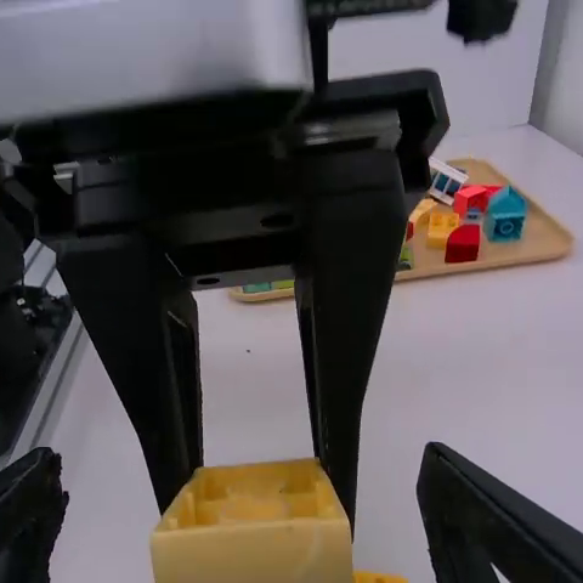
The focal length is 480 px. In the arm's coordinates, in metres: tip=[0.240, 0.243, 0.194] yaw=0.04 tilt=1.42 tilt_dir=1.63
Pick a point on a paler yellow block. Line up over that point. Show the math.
Paler yellow block: pixel (258, 522)
Where the gripper would land: (243, 483)
Error right in the image ~ 0.004 m
Error up in the image ~ -0.017 m
Image right, in the arm's axes = (cos(yaw), sin(yaw)) = (cos(0.04), sin(0.04)) = (0.999, 0.040)
Image up, in the arm's axes = (-sin(yaw), cos(yaw)) = (-0.040, 0.999)
Move = error right * image right + error up * image up = 0.004 * (0.999, 0.040) + (-0.017) * (-0.040, 0.999) = (0.005, -0.017) m
Goal = tip + move = (0.240, 0.243) + (0.005, -0.017) = (0.245, 0.226) m
Length of the move = sqrt(0.005**2 + (-0.017)**2) = 0.018 m
Lined up before the move (within 0.02 m)? 0.018 < 0.02, so yes
